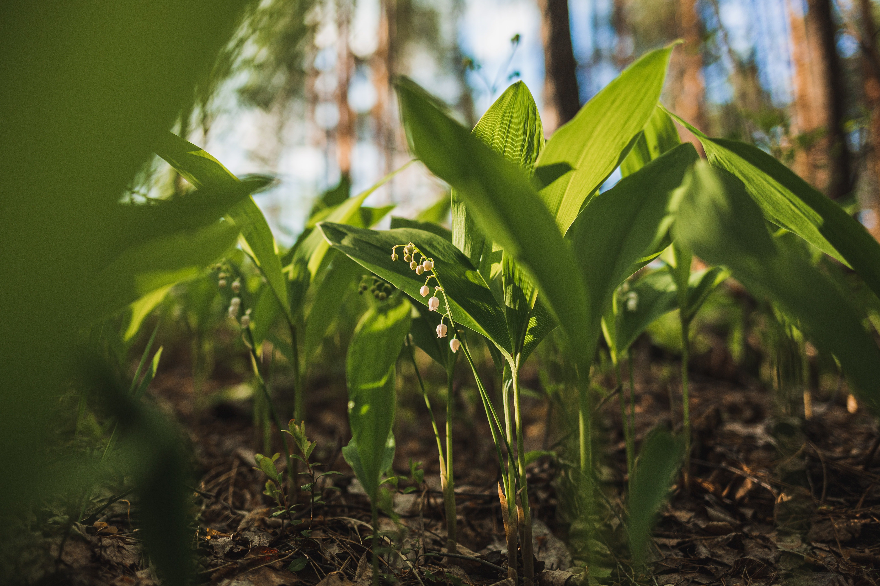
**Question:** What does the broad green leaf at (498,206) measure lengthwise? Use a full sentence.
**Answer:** In real life, the broad green leaf at (498,206) is about 6.4in long.

